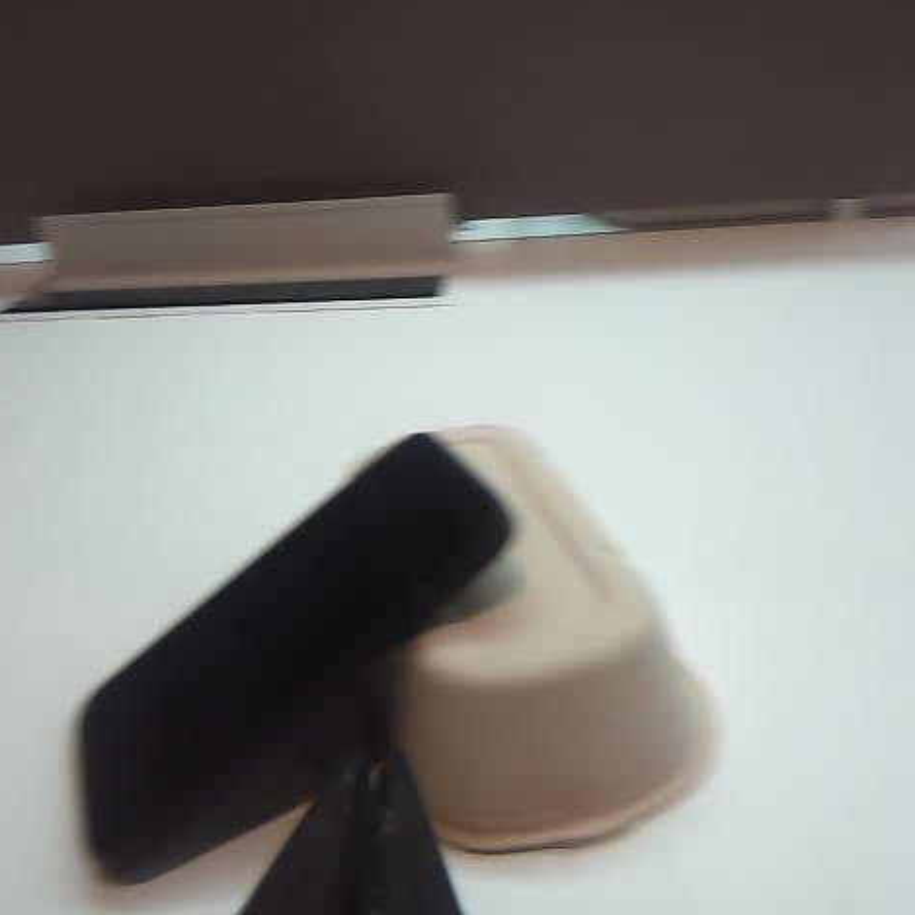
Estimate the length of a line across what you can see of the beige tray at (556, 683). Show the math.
Physical size ~ 8.1 cm
Edges: (404, 680), (647, 587)
Apparent size = sqrt((647 - 404)**2 + (680 - 587)**2) = 260 px
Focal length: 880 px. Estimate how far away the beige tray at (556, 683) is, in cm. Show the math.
Distance = focal length * physical size / apparent size = 880 * 8.1 / 260 = 27.4 cm
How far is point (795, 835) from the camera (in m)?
0.257
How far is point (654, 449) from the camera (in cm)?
45.3
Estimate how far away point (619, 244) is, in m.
0.752
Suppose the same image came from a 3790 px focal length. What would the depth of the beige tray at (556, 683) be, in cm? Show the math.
Distance = focal length * physical size / apparent size = 3790 * 8.1 / 260 = 118.1 cm
